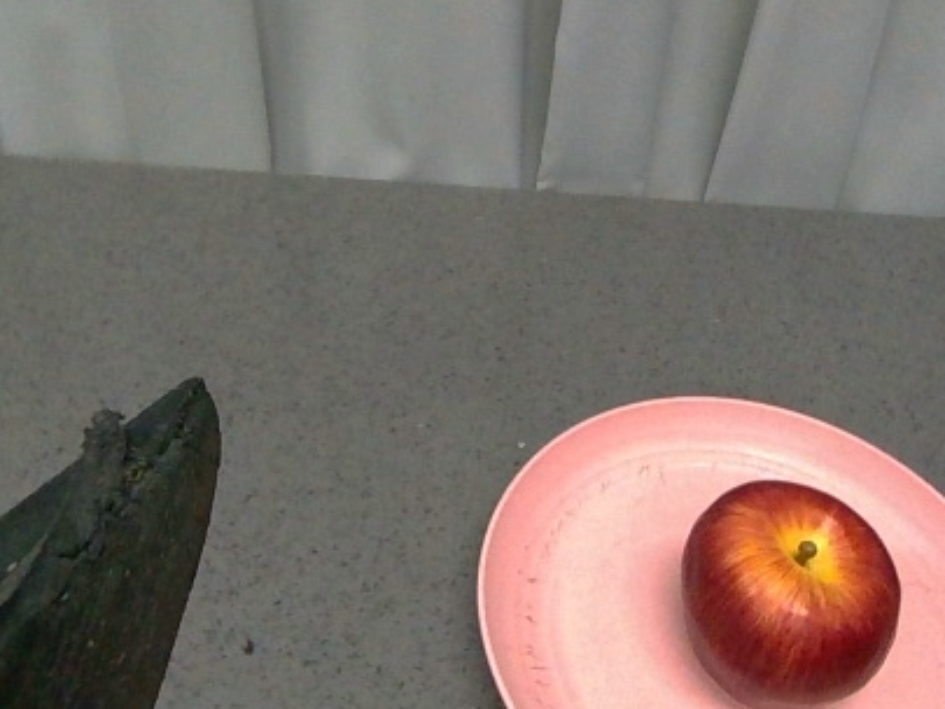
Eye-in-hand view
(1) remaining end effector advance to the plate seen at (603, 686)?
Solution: ~150 mm
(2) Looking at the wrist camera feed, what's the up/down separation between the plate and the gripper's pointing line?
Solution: down 266 mm
